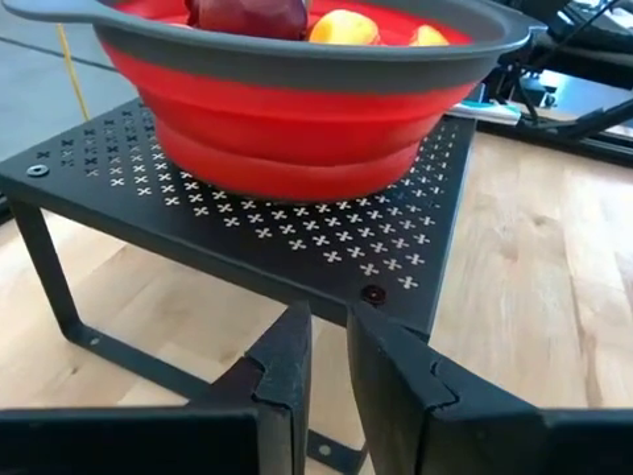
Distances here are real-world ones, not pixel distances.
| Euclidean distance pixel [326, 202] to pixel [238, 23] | 8.2 centimeters |
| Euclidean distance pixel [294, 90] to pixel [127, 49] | 5.8 centimeters |
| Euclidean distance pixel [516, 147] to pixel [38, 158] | 61.0 centimeters |
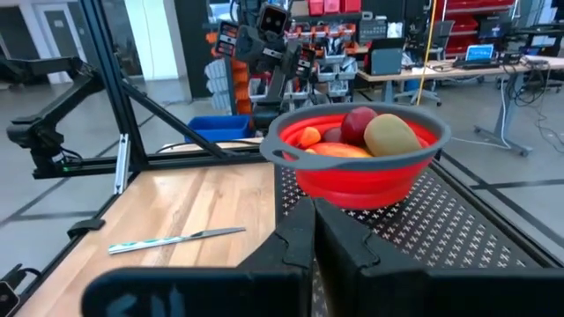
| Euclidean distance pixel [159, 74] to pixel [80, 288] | 526.4 centimeters |
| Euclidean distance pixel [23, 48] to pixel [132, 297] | 649.3 centimeters |
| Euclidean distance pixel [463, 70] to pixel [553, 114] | 212.3 centimeters |
